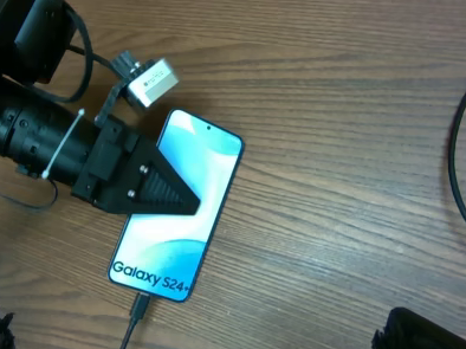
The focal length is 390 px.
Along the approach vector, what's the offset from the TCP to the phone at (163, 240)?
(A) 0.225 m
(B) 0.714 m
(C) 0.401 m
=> (A) 0.225 m
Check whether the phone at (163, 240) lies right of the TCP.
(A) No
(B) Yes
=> (A) No
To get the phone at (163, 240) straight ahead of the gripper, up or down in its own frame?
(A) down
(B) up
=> (A) down
